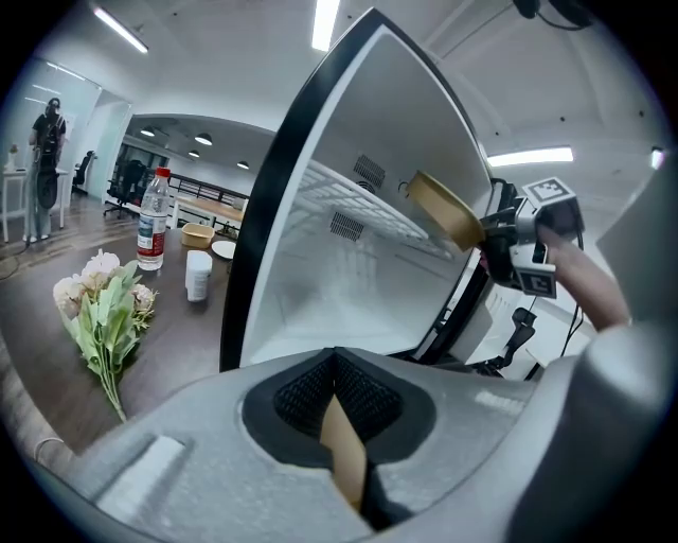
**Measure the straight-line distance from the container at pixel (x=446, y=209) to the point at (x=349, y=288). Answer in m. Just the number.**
0.312

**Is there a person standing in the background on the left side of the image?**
Yes, a person is standing in the background on the left side.

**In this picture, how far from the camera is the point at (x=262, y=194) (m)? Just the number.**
0.100

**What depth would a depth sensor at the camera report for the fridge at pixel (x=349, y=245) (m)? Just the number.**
0.404

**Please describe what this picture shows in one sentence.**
A wide-angle view from a gripper shows an open, white-lined appliance with a wire rack standing on a dark table beside several small items, while another gripper on the right holds a tan container.

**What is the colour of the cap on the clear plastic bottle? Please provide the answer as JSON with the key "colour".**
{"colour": "red"}

